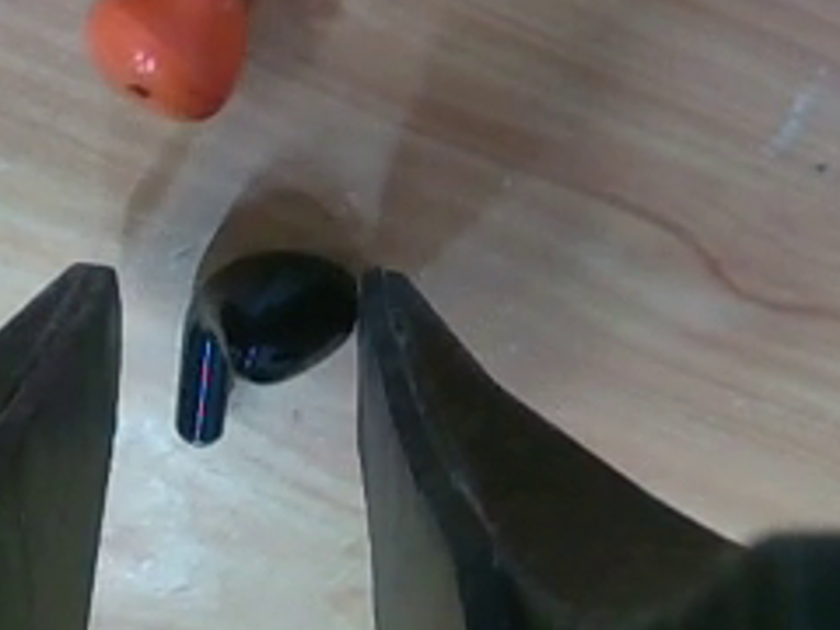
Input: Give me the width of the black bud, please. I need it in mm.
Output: 14 millimetres.
